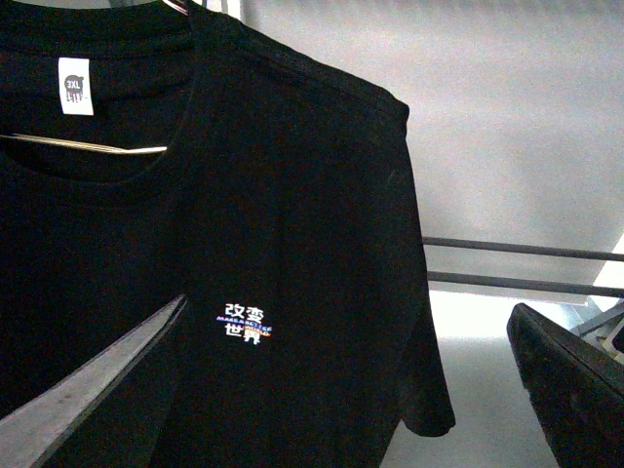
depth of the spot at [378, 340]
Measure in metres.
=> about 0.304 m
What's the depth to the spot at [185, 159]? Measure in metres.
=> about 0.235 m
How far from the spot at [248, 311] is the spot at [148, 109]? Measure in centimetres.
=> about 15.1 cm
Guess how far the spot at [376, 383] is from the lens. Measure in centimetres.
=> about 31.5 cm
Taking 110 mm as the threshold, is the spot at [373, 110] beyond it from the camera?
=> yes
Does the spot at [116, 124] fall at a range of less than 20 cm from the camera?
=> no
